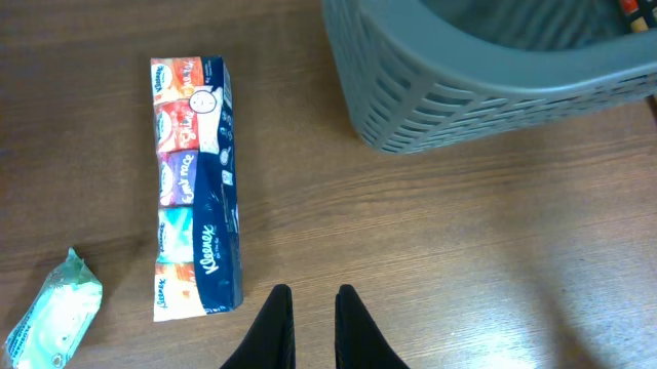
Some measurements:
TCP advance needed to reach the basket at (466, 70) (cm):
5.2
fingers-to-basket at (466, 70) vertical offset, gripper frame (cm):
5.7 up
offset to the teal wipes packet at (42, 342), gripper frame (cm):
27.0 left, 19.9 down and 14.3 forward
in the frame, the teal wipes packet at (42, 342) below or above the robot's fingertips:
below
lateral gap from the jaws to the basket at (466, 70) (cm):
4.9 right
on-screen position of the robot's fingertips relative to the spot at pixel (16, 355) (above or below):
above
